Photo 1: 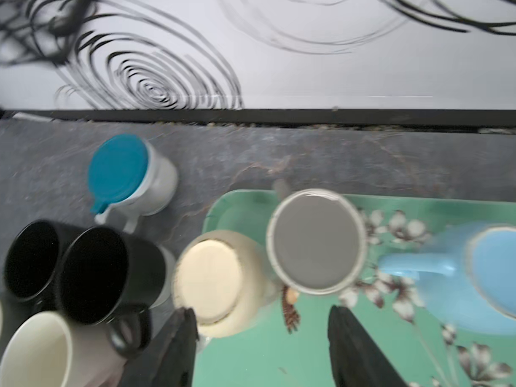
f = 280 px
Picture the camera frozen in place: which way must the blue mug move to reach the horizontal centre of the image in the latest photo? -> left
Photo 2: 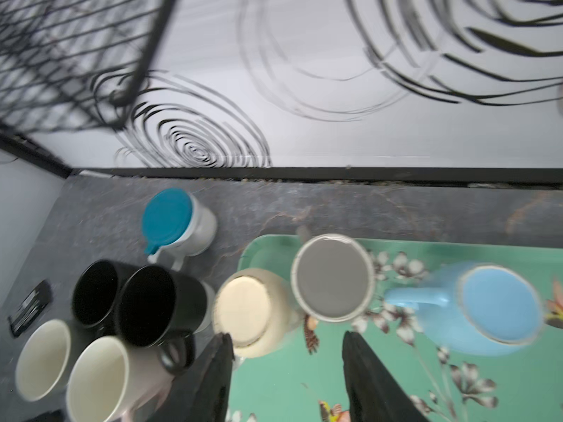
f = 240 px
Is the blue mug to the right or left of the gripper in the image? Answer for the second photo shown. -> right
